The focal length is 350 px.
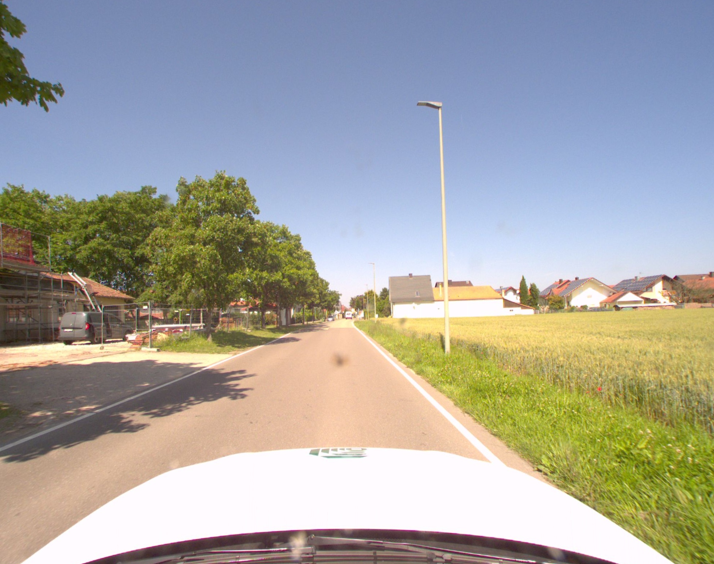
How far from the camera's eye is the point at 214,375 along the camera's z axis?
888cm

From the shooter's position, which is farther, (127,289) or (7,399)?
(127,289)

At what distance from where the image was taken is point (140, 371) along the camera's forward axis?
367 inches

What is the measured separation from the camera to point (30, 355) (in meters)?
12.9

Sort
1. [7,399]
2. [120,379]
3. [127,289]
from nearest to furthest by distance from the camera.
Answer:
[7,399] < [120,379] < [127,289]

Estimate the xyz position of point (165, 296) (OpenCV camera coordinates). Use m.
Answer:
(-21.91, 1.62, 38.83)

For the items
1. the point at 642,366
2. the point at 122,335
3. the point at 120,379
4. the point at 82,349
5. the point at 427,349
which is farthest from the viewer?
the point at 122,335

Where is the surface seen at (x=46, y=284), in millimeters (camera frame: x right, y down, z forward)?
(-21961, 122, 23602)

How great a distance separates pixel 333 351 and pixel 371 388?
7.30m

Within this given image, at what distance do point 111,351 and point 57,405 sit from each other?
33.4 feet

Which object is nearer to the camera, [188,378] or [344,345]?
[188,378]

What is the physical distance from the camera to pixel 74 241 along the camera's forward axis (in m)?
35.0

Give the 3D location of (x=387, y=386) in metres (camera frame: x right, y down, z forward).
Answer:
(0.60, 2.14, 7.22)

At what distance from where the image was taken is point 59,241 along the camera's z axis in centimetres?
3282

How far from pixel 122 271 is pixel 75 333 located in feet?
79.7

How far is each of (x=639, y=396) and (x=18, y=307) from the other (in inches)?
1196

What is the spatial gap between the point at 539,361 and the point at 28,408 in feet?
31.7

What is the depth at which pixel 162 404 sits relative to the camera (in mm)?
5898

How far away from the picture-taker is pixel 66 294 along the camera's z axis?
25.3 metres

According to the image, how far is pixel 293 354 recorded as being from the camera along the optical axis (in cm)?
1360

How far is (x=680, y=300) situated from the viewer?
80.5 m

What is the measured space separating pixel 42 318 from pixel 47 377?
20.9 meters
